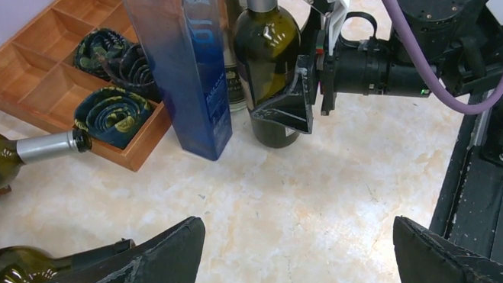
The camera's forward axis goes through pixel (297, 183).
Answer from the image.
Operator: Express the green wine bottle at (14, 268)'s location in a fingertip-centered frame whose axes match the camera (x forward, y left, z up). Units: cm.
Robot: 16.0, 26.8, -6.2
